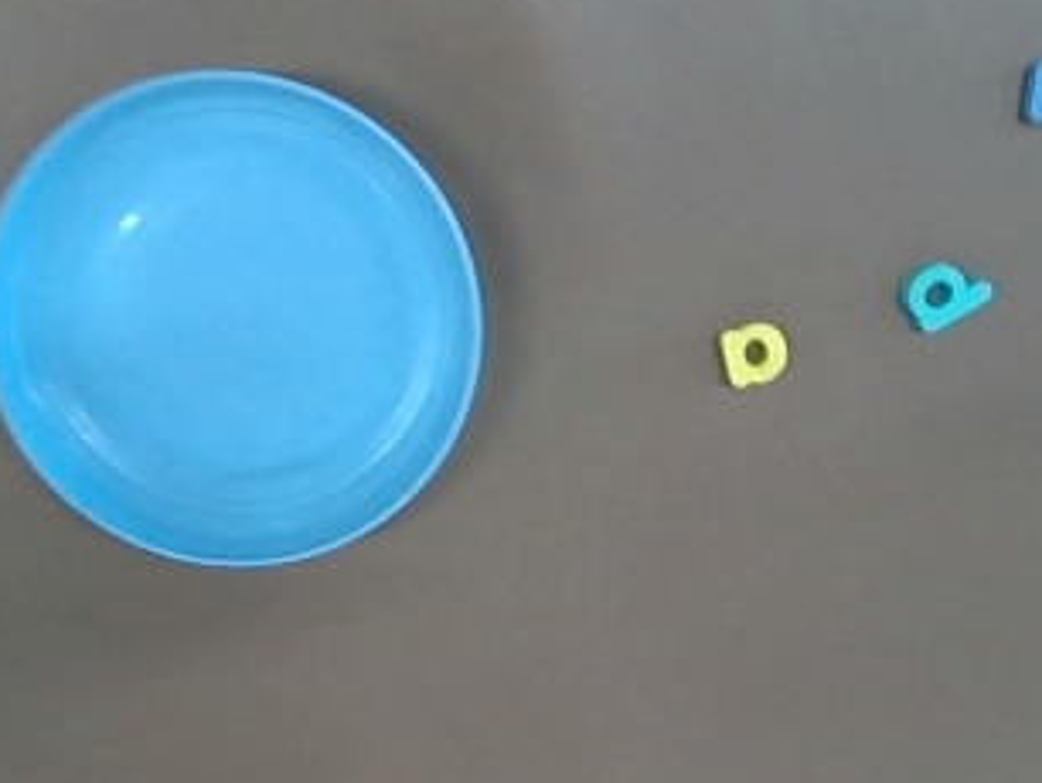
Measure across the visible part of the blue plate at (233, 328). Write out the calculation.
Physical span ≈ 19.7 cm
Opposite edges: (229, 73), (229, 563)
Apparent span = 563 - 73 = 490 px
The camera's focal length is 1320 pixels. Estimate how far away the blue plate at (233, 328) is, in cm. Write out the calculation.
Distance = focal length × physical span / apparent span = 1320 × 19.7 / 490 = 53.1 cm
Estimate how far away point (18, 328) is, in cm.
52.7
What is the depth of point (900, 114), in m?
0.520
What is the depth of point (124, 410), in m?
0.547
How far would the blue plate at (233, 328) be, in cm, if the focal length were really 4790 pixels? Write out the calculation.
Distance = focal length × physical span / apparent span = 4790 × 19.7 / 490 = 192.6 cm
